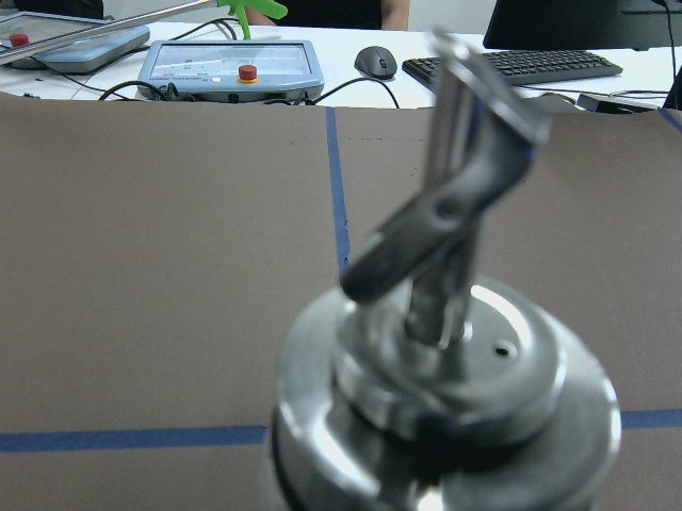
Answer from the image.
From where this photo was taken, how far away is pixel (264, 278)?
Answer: About 333 mm from the camera.
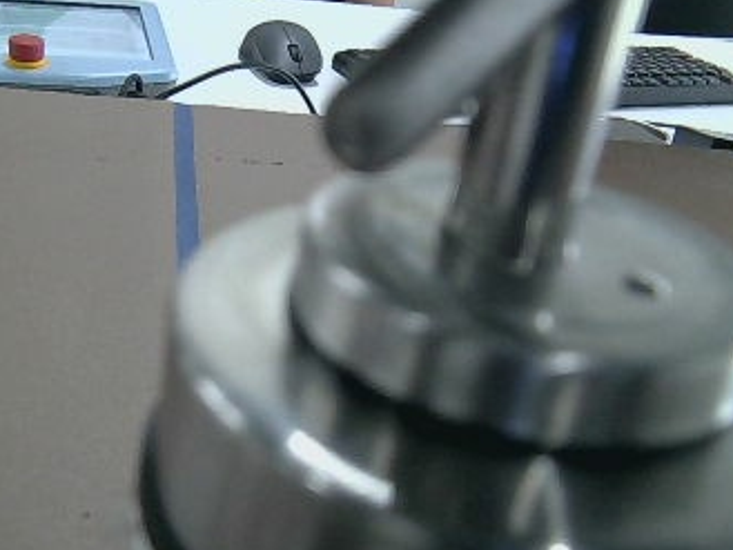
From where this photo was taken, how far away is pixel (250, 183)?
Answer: About 509 mm from the camera.
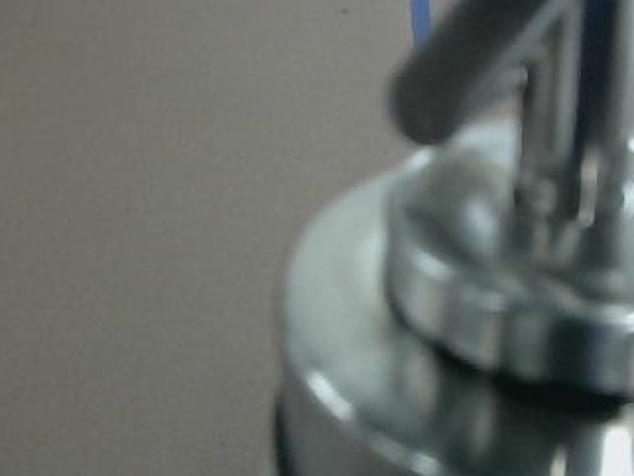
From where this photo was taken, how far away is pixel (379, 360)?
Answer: About 154 mm from the camera.
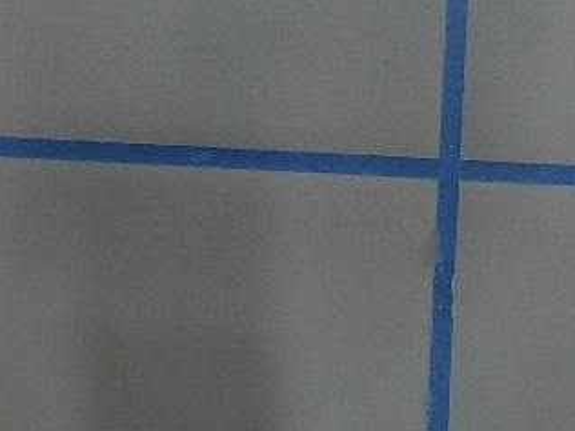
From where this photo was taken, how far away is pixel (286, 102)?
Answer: About 407 mm from the camera.
